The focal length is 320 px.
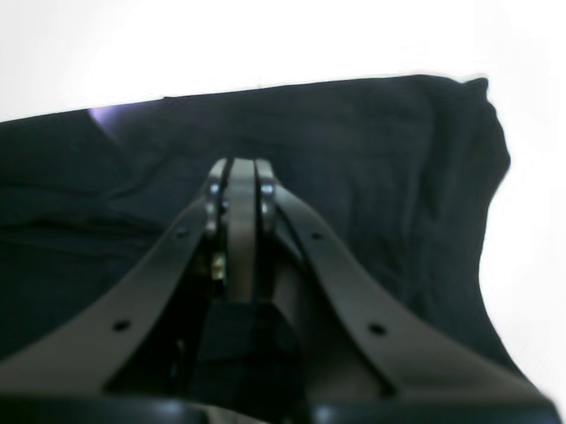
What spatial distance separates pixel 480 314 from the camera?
200 millimetres

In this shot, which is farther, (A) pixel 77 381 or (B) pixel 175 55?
(B) pixel 175 55

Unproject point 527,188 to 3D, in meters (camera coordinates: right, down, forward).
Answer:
(0.144, -0.014, 0.208)

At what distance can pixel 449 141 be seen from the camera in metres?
0.21

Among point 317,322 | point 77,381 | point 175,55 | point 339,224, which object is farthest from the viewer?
point 175,55

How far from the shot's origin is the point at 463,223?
0.20m

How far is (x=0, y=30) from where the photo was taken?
0.859 feet

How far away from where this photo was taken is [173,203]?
7.76 inches

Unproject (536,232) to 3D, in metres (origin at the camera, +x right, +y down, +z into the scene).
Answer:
(0.147, 0.012, 0.205)

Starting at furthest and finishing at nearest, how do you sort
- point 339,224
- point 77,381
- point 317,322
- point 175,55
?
1. point 175,55
2. point 339,224
3. point 317,322
4. point 77,381

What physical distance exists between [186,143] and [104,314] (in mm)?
161

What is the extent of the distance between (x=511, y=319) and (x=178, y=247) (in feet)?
0.68

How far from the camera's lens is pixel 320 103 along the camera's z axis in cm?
19.9

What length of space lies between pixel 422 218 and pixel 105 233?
0.626ft

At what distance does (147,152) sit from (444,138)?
0.18m

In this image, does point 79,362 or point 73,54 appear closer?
point 79,362

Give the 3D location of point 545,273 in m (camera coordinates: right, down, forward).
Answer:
(0.150, 0.036, 0.202)

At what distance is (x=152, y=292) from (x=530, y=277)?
22.0 centimetres

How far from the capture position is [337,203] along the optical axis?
0.607ft

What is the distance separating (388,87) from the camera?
0.678ft

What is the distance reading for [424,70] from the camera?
0.724 feet

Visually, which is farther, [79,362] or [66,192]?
[66,192]
